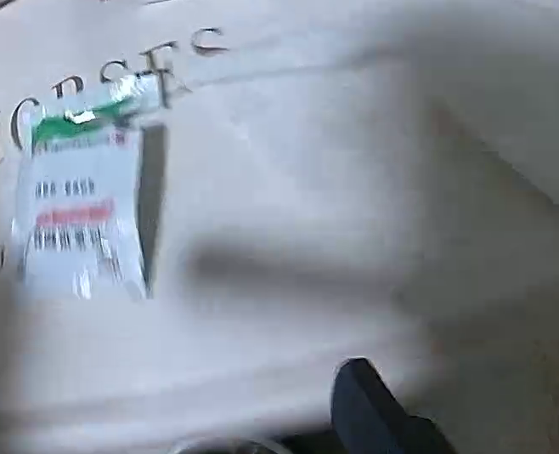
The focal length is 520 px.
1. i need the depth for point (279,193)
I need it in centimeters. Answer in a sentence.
Measured from the camera, point (279,193) is 21.9 centimeters away.
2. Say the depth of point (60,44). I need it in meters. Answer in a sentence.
The camera is separated from point (60,44) by 0.249 meters.
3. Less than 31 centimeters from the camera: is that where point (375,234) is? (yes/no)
Yes
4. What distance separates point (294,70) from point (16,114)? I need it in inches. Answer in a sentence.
The real-world distance between point (294,70) and point (16,114) is approximately 5.7 inches.
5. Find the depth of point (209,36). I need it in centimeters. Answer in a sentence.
Point (209,36) appears at a camera distance of 23.6 centimeters.
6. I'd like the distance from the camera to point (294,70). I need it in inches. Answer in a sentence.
The distance between the lens and point (294,70) is 8.9 inches.
